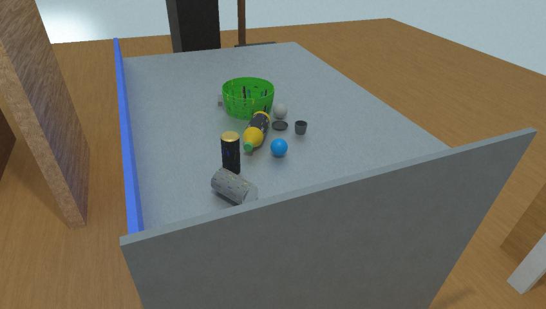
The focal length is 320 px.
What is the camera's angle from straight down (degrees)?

About 54 deg

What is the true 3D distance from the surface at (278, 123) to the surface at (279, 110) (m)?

About 0.052 metres

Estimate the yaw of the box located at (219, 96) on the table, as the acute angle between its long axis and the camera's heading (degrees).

About 10 deg

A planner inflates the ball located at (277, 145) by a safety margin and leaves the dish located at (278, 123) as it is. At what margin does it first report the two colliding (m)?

About 0.111 metres

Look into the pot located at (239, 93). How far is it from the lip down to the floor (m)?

About 0.094 metres

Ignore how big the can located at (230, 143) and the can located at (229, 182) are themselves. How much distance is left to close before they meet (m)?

About 0.018 metres

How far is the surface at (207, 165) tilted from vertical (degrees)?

About 90 deg

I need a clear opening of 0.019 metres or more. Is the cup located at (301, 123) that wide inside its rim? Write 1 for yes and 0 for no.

1

